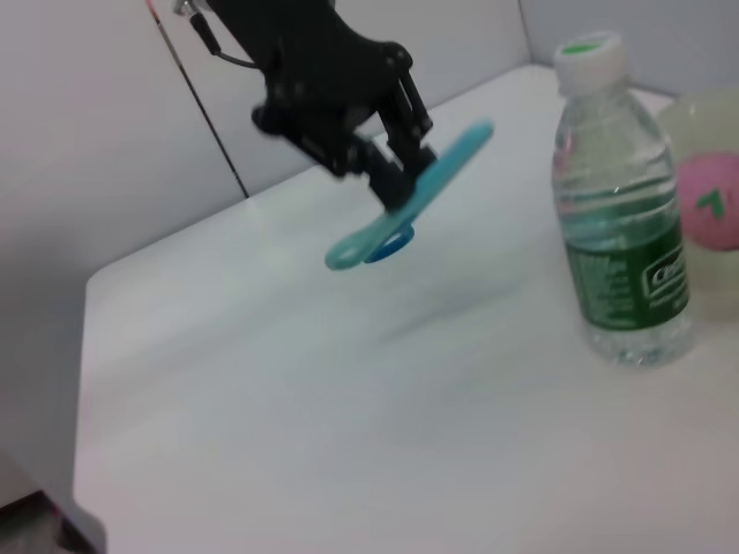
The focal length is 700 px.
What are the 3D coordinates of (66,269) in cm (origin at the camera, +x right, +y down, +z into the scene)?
(-35.6, -1.0, 80.7)

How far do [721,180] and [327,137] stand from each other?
24.0 centimetres

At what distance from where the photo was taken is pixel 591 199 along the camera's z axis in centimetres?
34.8

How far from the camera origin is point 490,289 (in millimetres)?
517

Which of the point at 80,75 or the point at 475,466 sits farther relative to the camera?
the point at 80,75

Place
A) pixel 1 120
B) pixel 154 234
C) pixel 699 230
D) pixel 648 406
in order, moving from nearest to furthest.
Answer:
pixel 648 406 → pixel 699 230 → pixel 1 120 → pixel 154 234

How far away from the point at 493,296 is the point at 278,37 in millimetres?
246

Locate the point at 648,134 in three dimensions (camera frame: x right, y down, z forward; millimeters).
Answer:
(131, -70, 340)

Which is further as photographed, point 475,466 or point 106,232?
point 106,232

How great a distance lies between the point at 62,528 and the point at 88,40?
1355mm

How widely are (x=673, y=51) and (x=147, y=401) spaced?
1.799 feet

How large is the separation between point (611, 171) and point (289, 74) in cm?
16.6

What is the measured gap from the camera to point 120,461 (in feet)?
1.625

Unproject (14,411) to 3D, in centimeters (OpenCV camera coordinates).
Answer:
(-43.7, 16.1, 85.1)

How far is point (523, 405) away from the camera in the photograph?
40.8 cm

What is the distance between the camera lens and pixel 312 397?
482 mm

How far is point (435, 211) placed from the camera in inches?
25.57

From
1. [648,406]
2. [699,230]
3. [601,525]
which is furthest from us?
[699,230]

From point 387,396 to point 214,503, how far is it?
125 mm

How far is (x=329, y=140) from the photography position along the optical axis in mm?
376

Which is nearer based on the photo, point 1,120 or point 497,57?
point 1,120

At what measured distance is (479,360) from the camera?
45.4 cm

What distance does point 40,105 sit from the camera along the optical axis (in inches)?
28.84
